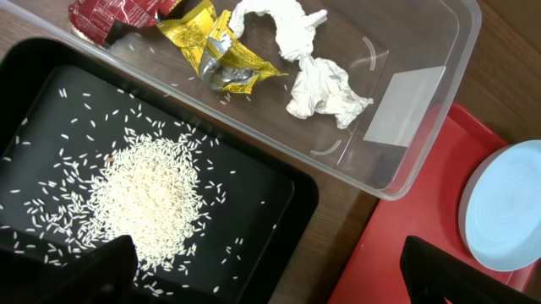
Comparing point (317,252) with point (62,205), the object at greater depth is point (317,252).
Point (487,78) has a depth from the camera of 0.37 meters.
Ranking point (345,193) and point (135,180) by depth, the farther comes out as point (345,193).
The real-world distance between point (487,78) and point (315,127) is approximately 0.26 meters.
The distance between the lens and point (495,19) is 0.36 meters.
